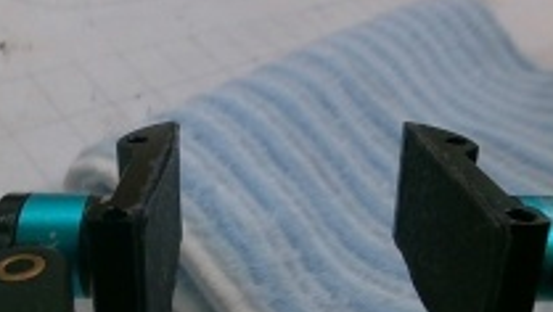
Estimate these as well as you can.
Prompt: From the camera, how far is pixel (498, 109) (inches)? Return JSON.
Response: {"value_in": 11.7}

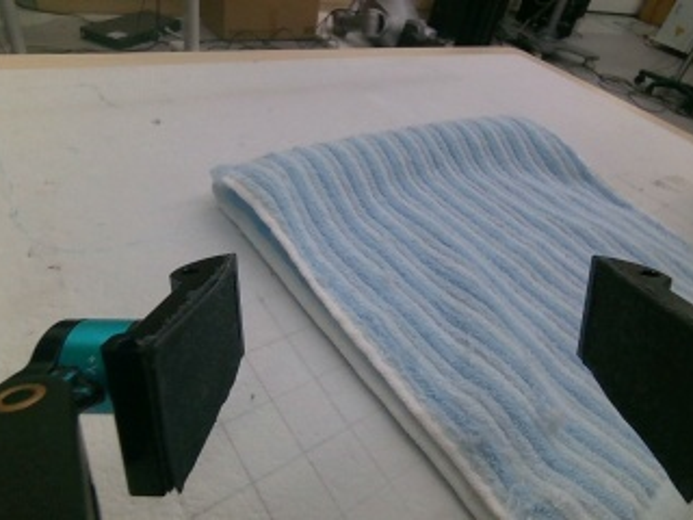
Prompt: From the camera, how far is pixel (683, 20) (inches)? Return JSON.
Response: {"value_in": 141.4}

